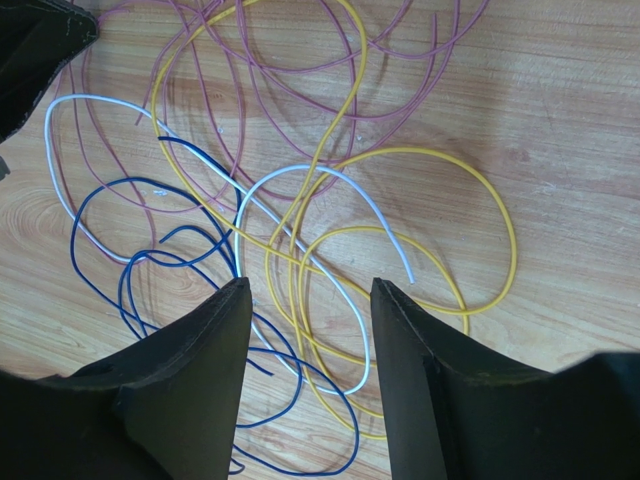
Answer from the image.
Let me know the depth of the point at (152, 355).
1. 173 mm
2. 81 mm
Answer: 2
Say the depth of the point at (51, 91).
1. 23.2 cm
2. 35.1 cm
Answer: 1
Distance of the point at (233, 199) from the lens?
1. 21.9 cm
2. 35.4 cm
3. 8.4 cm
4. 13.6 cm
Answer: 1
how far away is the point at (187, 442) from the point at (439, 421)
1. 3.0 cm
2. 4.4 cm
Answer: 2
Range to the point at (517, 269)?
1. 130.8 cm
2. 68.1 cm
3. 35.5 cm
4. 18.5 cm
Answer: 4
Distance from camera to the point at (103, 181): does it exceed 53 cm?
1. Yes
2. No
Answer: 2
